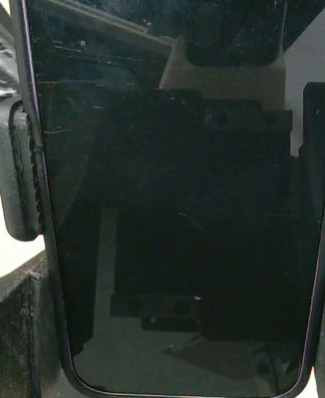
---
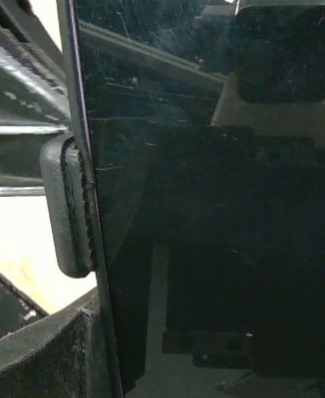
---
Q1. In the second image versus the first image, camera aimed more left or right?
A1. Left

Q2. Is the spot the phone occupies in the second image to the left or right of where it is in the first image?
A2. Right

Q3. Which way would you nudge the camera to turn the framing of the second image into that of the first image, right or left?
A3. Right

